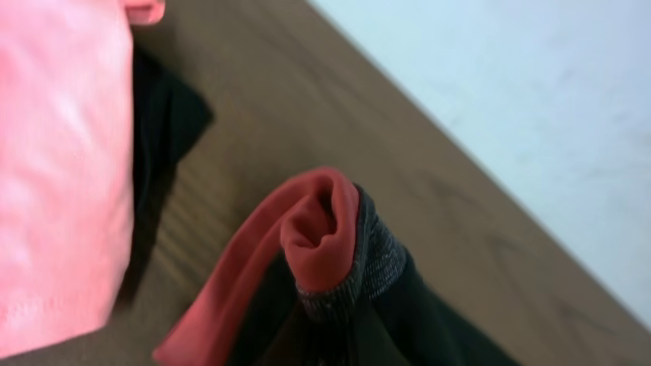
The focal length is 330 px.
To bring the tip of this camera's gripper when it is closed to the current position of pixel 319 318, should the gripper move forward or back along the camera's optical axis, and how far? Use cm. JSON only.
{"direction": "back", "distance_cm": 2.2}

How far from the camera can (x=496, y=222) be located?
0.389 m

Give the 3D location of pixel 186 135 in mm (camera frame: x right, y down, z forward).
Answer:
(-95, -32, 221)

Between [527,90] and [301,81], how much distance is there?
0.243 metres

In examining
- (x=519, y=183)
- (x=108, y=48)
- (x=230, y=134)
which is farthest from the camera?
(x=519, y=183)

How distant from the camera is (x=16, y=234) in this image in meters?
0.126

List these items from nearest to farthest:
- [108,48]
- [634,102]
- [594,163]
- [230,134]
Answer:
[108,48], [230,134], [634,102], [594,163]

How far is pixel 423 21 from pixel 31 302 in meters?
0.404

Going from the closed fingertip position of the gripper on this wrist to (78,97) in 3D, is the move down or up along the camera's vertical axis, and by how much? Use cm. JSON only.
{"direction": "up", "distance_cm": 7.2}

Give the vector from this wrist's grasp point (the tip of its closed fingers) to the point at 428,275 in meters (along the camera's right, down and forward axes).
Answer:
(0.091, 0.049, 0.203)

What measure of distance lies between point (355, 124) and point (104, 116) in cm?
24.0

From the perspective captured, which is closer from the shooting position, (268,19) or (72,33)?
(72,33)

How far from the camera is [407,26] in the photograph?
0.384 m

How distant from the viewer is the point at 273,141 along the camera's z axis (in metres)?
0.285

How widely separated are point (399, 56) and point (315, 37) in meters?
0.105

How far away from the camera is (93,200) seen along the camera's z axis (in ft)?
0.478

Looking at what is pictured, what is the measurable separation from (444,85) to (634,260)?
12.18 inches

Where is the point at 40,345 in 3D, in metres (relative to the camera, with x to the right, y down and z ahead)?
(-0.114, 0.064, 0.130)

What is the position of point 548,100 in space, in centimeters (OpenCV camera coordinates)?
(23.5, -8.9, 34.9)

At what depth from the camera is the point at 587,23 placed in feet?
0.992

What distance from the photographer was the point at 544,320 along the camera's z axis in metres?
0.346

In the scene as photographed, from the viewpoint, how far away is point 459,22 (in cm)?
35.4

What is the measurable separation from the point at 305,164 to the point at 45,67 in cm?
18.4

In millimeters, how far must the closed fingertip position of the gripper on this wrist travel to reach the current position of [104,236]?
115

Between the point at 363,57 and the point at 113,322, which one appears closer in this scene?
the point at 113,322

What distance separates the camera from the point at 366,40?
16.51 inches

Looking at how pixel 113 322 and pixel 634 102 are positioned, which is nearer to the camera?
pixel 113 322
